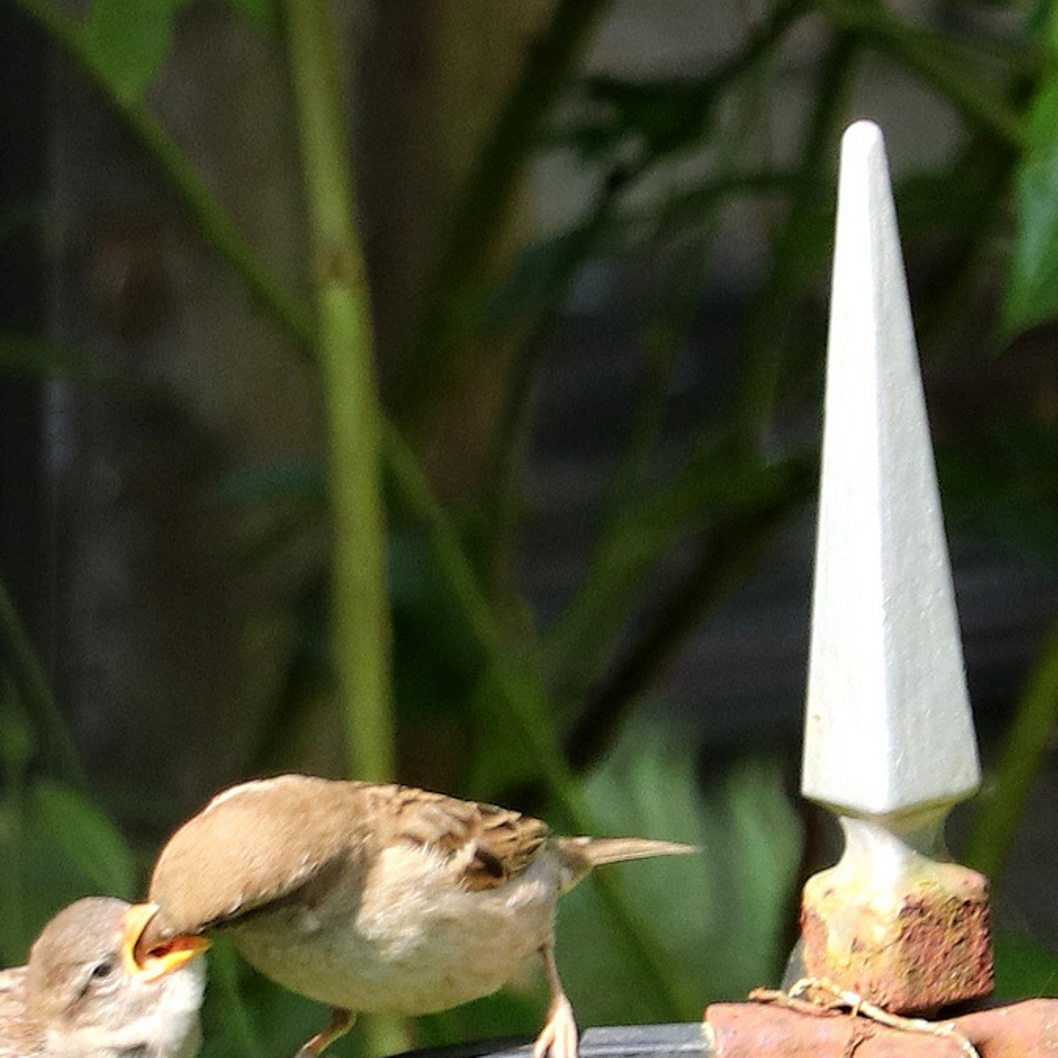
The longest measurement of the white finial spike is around 15.2 centimeters.
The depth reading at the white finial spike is 80.1 centimeters.
